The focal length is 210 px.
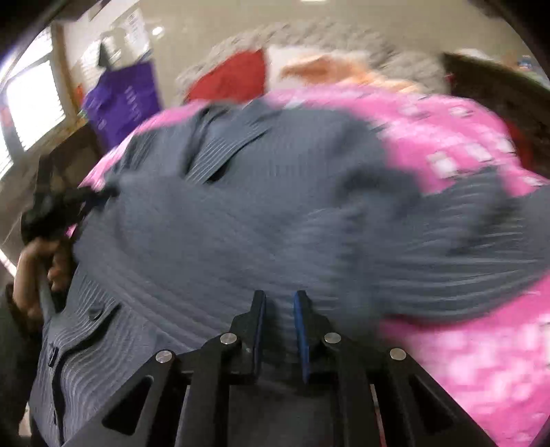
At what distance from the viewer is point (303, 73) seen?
0.55m

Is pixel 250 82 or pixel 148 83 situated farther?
pixel 250 82

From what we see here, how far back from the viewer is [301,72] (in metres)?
0.54

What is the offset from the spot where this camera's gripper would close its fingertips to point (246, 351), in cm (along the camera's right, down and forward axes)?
(-1.3, 0.5, -5.7)

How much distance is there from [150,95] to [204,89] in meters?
0.25

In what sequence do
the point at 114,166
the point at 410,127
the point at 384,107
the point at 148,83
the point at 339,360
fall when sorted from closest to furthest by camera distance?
the point at 339,360, the point at 410,127, the point at 384,107, the point at 114,166, the point at 148,83

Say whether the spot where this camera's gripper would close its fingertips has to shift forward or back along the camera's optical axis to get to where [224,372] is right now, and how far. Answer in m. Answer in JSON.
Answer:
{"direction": "back", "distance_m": 0.067}

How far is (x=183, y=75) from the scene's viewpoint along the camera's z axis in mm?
787

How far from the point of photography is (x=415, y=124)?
220 mm

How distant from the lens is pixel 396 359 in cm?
6.1

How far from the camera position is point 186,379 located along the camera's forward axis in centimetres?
6.2

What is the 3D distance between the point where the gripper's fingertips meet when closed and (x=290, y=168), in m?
0.11

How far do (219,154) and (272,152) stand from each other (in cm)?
6.7

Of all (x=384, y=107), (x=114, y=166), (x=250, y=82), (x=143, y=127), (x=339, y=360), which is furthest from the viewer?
(x=250, y=82)

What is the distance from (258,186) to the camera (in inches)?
7.20

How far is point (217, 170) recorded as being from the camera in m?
0.21

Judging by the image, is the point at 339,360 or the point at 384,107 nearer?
the point at 339,360

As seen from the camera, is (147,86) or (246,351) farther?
(147,86)

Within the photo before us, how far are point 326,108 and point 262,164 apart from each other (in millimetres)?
103

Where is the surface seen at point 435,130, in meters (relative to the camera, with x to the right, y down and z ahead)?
(0.230, -0.164, 0.211)

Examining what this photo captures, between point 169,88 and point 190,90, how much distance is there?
11.82 inches

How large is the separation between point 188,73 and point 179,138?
37.25 inches

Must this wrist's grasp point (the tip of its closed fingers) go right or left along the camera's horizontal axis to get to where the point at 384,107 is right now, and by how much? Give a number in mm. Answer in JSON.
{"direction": "right", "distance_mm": 169}

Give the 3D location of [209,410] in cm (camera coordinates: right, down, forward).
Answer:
(-1.9, 4.6, 4.3)

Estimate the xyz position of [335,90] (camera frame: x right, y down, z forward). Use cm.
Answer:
(11.6, -30.2, 33.1)

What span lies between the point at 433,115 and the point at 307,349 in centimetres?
39.8

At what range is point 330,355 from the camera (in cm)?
7.0
